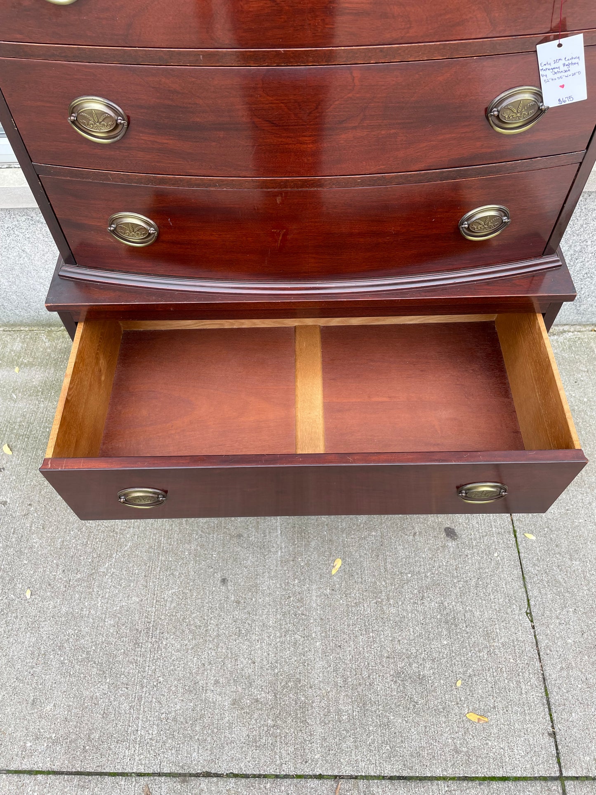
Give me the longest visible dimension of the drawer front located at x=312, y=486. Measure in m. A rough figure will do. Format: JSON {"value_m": 0.8}
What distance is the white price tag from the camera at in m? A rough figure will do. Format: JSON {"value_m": 1.1}
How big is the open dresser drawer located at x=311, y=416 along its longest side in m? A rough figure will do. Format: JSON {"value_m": 0.9}
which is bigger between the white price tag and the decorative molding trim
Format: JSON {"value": "decorative molding trim"}
